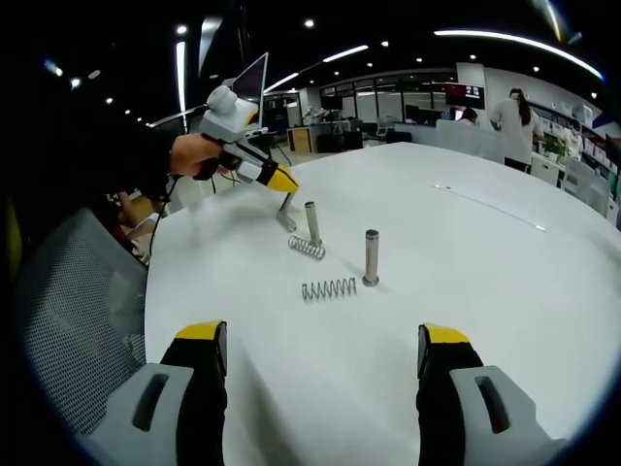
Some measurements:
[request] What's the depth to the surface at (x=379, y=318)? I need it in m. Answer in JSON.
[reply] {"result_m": 0.162}
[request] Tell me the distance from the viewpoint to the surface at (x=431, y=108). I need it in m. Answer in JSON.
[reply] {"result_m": 4.148}
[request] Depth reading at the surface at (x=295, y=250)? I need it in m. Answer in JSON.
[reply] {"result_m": 0.263}
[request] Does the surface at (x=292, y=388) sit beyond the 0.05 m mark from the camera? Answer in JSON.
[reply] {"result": true}
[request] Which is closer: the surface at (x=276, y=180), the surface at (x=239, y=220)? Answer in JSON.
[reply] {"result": "surface at (x=276, y=180)"}
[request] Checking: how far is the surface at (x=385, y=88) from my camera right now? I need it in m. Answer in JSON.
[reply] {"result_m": 4.579}
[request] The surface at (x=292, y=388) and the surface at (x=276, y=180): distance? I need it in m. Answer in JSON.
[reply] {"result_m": 0.266}
